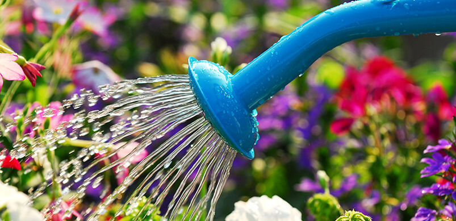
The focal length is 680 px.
nearer item, the glossy blue plastic @ (222, 105) vs the white flower @ (93, 75) - The glossy blue plastic
longer object the white flower @ (93, 75) vs the glossy blue plastic @ (222, 105) - The glossy blue plastic
est. distance the glossy blue plastic @ (222, 105) to the white flower @ (93, 75) - 22 centimetres
